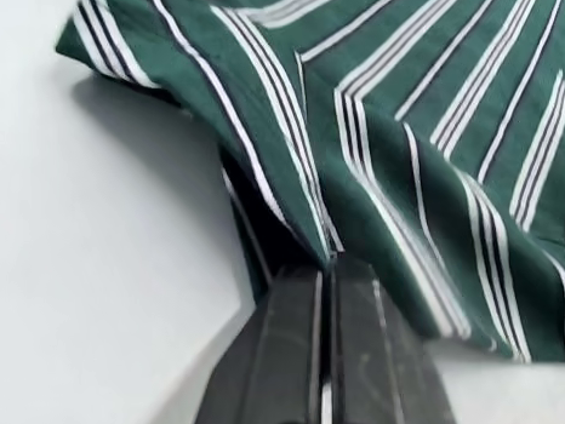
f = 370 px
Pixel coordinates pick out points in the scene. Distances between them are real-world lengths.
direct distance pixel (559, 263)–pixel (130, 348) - 5.4 inches.
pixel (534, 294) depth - 4.5 inches.
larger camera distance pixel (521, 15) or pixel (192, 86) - Pixel (521, 15).
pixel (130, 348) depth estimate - 3.8 inches.
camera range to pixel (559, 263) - 4.7 inches.
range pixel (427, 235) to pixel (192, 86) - 3.4 inches.
